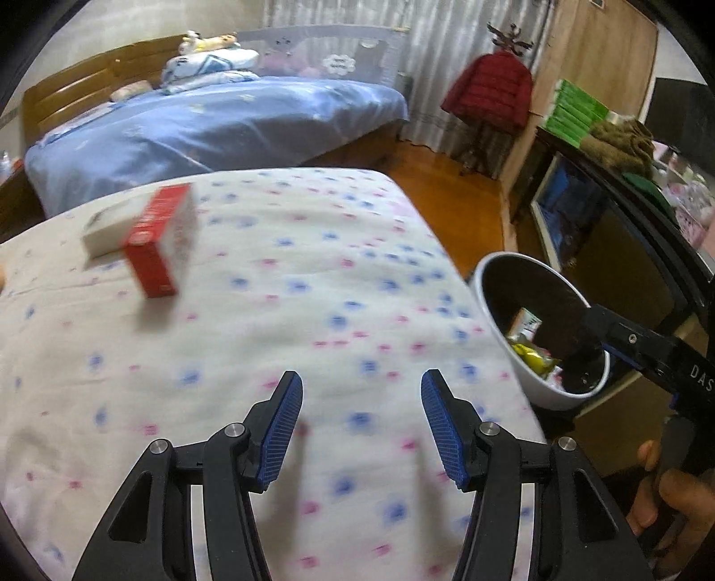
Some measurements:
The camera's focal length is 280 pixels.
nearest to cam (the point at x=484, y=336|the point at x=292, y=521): The point at x=292, y=521
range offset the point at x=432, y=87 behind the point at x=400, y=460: 151.1 cm
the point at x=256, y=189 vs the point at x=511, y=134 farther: The point at x=511, y=134
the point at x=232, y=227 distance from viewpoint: 23.0 cm
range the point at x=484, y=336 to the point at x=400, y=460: 11.2 cm
